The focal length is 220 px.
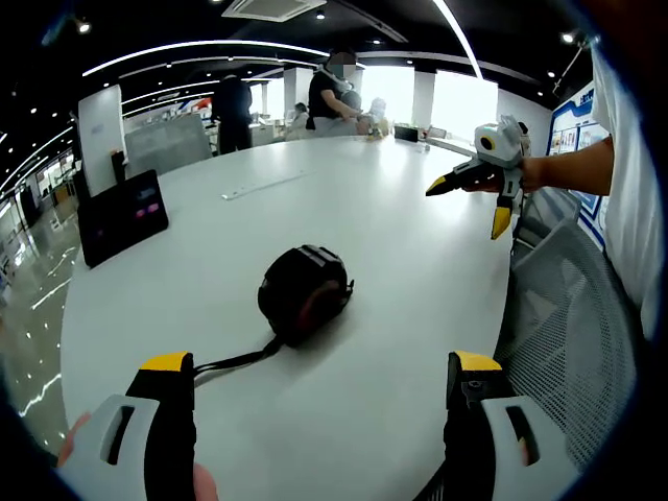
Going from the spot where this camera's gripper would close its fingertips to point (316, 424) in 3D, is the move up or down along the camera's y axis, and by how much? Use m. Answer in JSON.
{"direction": "down", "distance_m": 0.090}

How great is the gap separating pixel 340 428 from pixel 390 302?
0.533 ft

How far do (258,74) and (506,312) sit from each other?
785.4 cm

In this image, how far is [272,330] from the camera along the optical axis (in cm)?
22.4

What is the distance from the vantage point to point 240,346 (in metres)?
0.205

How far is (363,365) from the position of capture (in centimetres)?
19.6

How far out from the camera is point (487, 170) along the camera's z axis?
10.69 inches

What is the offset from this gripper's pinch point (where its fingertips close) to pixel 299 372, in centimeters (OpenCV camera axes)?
(-3.2, 5.6, 7.4)

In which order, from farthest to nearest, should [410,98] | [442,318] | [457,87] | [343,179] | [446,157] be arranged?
[410,98]
[457,87]
[446,157]
[343,179]
[442,318]

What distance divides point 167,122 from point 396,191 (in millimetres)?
1127

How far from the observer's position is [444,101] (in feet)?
12.812

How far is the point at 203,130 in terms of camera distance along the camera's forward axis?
908 millimetres

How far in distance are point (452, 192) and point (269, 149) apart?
2.919 feet

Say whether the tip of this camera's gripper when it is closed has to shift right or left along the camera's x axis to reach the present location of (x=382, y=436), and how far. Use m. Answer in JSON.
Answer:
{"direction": "right", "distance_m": 0.043}

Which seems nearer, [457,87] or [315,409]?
[315,409]

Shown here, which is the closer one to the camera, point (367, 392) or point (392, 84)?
point (367, 392)

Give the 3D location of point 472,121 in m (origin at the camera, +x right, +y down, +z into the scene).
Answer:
(3.392, -3.101, 3.686)

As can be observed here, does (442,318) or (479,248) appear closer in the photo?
(442,318)

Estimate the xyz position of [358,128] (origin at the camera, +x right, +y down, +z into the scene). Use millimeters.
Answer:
(231, -958, 1503)

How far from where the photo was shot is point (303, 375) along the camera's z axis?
0.187 metres

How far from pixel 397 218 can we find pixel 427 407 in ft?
1.197

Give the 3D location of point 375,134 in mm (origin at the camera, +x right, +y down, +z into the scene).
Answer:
(363, -926, 1515)

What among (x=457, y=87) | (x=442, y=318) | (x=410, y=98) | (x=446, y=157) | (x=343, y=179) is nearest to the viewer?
(x=442, y=318)

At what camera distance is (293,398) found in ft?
0.549

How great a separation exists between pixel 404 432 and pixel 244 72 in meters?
7.391

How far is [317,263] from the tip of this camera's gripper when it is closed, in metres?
0.082

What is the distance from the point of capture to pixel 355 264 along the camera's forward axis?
31.8 centimetres
